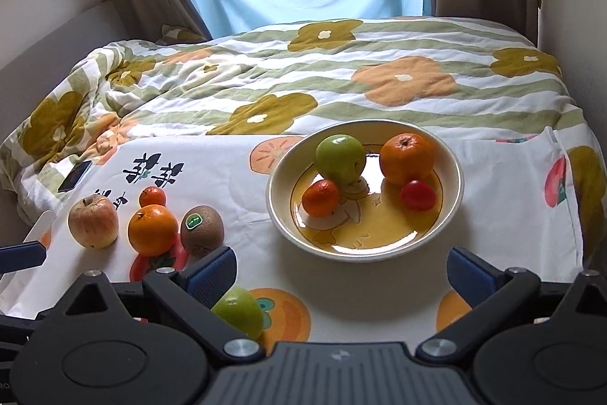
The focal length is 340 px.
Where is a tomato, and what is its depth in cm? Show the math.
Pixel: (418, 195)
Endpoints: (400, 195), (436, 195)
Apparent span = 436 - 400 = 36 px
Real span ≈ 3.5 cm
Distance = focal length · real span / apparent span = 340 · 3.5 / 36 = 33.1 cm
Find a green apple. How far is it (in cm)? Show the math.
Pixel: (340, 156)
Endpoints: (315, 159), (365, 159)
Apparent span = 365 - 315 = 50 px
Real span ≈ 5.3 cm
Distance = focal length · real span / apparent span = 340 · 5.3 / 50 = 36.0 cm
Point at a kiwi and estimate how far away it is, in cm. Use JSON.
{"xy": [202, 226], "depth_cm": 31.8}
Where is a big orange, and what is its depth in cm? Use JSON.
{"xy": [152, 226], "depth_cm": 31.8}
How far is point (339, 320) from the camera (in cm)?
26.6
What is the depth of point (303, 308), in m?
0.278
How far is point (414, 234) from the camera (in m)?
0.312
